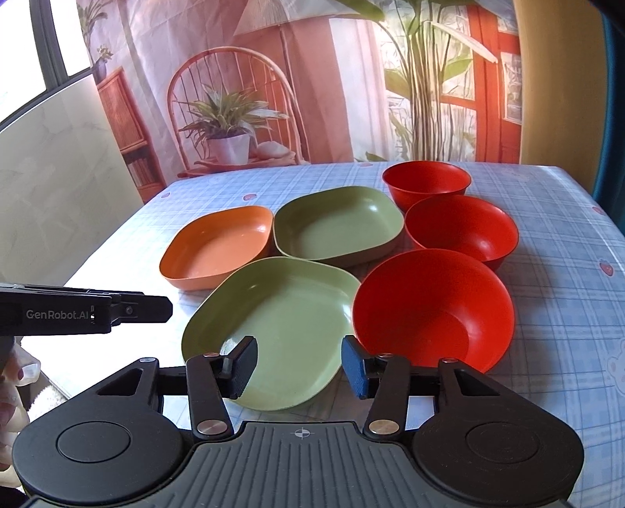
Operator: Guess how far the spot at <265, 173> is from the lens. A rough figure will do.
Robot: 0.58 m.
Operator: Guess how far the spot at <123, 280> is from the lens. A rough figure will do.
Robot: 0.40 m.
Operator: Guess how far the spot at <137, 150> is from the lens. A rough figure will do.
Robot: 0.85 m.
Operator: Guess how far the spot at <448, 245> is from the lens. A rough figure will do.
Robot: 0.29 m.
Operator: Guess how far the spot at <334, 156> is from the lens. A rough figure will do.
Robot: 0.66 m.
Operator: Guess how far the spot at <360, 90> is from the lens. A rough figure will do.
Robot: 0.53 m.
